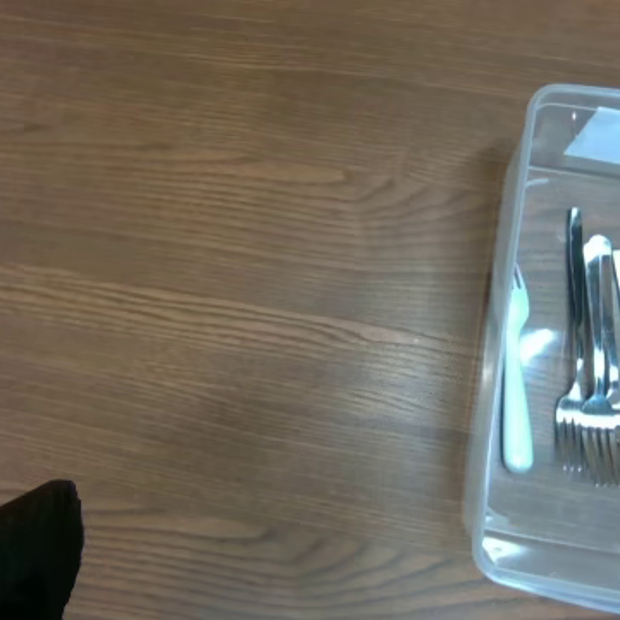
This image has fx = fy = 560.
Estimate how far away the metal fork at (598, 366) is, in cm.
42.8
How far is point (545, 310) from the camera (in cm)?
43.9
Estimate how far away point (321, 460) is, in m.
0.418
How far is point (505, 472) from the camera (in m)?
0.416
